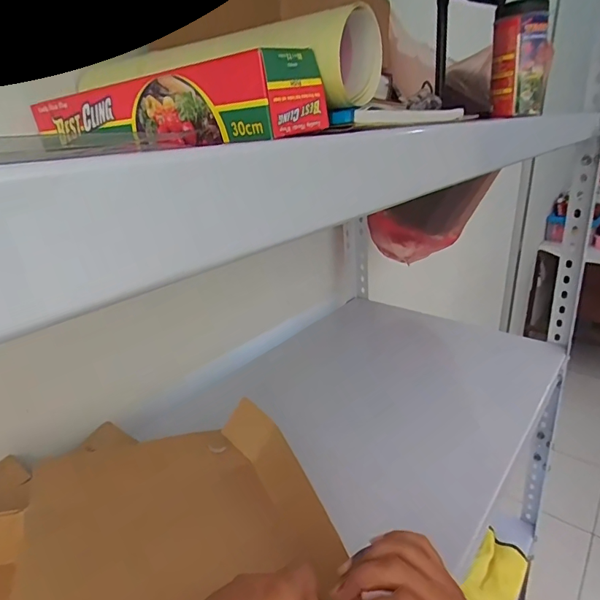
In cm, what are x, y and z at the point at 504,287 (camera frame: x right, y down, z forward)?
(94.0, -5.5, 202.5)

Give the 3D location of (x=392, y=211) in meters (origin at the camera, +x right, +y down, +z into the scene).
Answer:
(0.171, -0.165, 0.818)

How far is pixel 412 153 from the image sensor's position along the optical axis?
753mm

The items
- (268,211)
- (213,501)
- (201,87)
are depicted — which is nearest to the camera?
(201,87)

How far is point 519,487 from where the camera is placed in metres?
0.831

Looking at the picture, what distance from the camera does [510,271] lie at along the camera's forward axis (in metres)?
2.019

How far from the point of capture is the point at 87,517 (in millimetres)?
363

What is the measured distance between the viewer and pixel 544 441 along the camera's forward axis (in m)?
0.777

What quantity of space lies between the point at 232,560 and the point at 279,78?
0.373m

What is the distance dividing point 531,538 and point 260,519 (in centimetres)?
68.8

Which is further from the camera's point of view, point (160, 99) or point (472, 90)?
point (472, 90)

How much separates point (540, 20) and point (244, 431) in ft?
1.754

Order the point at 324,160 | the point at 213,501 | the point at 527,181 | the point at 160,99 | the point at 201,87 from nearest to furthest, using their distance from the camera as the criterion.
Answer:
the point at 201,87, the point at 160,99, the point at 213,501, the point at 324,160, the point at 527,181

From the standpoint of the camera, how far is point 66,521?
35.6 cm

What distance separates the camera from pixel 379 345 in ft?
2.772

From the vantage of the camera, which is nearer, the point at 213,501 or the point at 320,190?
the point at 213,501

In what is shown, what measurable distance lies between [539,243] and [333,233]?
1903 mm

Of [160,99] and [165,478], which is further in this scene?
[165,478]

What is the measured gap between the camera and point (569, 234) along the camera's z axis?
634mm

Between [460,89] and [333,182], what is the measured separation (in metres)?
0.255

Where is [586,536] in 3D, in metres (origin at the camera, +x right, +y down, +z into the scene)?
(1.045, 0.864, 1.608)

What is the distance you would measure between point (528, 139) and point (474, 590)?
71.2cm

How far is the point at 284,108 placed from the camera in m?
0.263
